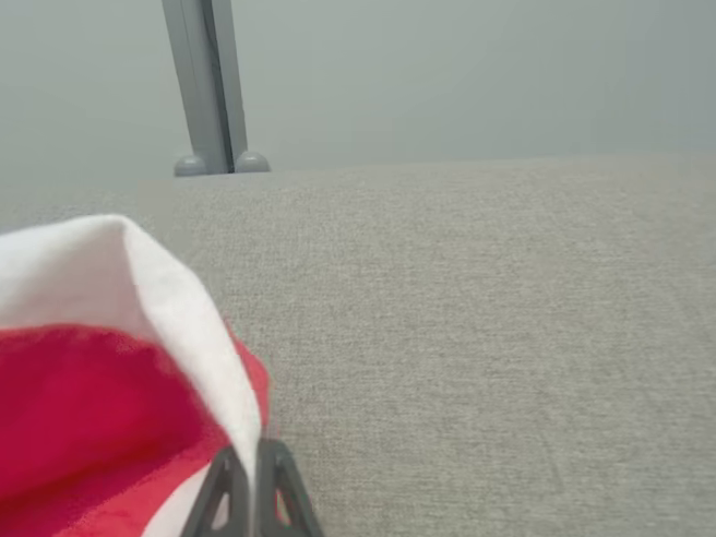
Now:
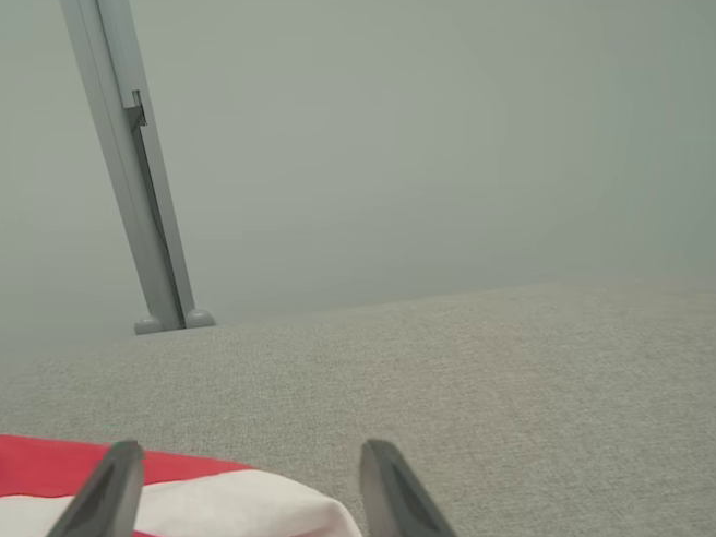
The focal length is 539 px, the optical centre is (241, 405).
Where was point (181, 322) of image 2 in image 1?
[230, 165]
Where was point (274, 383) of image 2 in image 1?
[359, 257]
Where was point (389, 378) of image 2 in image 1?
[520, 264]
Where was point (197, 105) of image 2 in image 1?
out of view
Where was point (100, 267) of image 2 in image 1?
[137, 89]
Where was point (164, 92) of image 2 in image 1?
out of view
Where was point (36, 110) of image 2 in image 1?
out of view
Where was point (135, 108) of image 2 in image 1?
out of view
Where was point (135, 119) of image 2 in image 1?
out of view
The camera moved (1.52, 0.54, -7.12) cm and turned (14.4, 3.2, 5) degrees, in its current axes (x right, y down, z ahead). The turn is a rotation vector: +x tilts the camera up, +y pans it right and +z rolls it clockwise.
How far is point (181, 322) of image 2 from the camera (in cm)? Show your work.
Same point in image 1: (230, 165)
Lens distortion: small
With the camera's turn undone = (230, 165) rotated by (-14.4, -3.2, -5) degrees = (188, 316)
Shift in x = 188 - 181 = 7 px, too small to triangulate
Estimated depth ≈ 76.6 cm
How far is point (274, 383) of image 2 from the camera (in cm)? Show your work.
Same point in image 1: (359, 257)
Lens distortion: small
With the camera's turn undone = (359, 257) rotated by (-14.4, -3.2, -5) degrees = (317, 389)
Shift in x = 317 - 274 = 43 px
Pixels from centre = 317 - 241 = 76 px
Depth = (focal length * move right - pixels from centre * move ahead) / shift = (539 * 1.52 - 76 * (-7.12)) / 43 = (819.28 - (-541.12)) / 43 = 1360.4 / 43 = 31.6 cm
